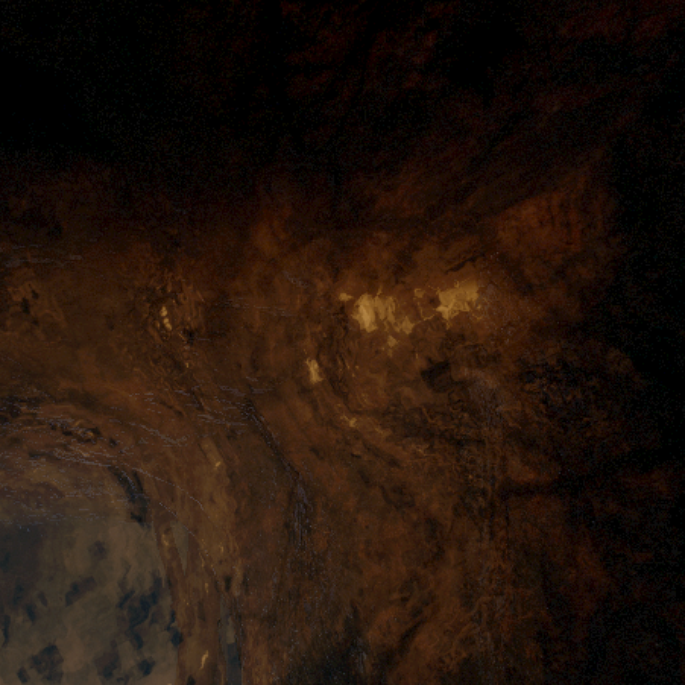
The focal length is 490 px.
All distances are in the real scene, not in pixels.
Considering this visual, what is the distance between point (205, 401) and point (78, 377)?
3.76 ft

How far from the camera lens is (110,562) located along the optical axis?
33.0ft

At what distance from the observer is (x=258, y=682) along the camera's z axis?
4913mm

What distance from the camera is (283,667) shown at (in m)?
4.66

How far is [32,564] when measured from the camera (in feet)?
31.0

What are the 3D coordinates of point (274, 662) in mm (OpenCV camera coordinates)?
(-696, 3235, 4780)

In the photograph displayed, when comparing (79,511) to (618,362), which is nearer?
(618,362)

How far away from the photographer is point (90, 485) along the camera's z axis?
7.13m

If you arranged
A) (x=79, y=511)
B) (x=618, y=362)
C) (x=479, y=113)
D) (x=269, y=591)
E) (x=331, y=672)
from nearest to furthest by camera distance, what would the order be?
(x=479, y=113)
(x=618, y=362)
(x=331, y=672)
(x=269, y=591)
(x=79, y=511)

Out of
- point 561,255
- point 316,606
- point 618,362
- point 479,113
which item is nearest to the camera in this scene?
point 479,113

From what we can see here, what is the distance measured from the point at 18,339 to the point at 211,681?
5.07 meters

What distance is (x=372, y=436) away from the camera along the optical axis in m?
4.06

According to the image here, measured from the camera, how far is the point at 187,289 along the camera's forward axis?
3038 mm

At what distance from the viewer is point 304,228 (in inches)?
103

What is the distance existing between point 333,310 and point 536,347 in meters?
1.26

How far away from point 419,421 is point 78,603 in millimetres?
9458

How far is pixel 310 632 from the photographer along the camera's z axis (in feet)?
14.2

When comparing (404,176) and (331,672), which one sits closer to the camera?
(404,176)

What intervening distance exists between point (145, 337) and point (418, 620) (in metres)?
2.72

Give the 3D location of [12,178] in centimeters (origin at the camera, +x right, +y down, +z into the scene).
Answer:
(-149, -74, 213)

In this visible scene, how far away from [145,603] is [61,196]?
413 inches

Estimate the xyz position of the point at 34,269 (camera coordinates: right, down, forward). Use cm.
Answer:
(-190, -45, 289)
